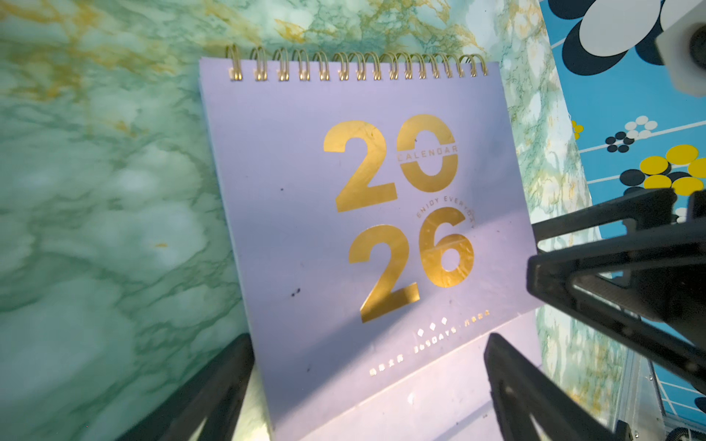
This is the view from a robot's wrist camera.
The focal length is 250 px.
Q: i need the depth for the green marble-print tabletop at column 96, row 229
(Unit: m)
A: roughly 0.075 m
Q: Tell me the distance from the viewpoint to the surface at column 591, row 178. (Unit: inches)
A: roughly 17.4 in
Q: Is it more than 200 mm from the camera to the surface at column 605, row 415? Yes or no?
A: yes
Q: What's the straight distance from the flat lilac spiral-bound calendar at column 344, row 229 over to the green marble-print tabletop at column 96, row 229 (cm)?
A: roughly 8.0 cm
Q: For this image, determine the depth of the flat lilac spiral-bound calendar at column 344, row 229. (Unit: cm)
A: roughly 10.7 cm
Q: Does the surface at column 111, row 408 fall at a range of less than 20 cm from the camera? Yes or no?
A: yes
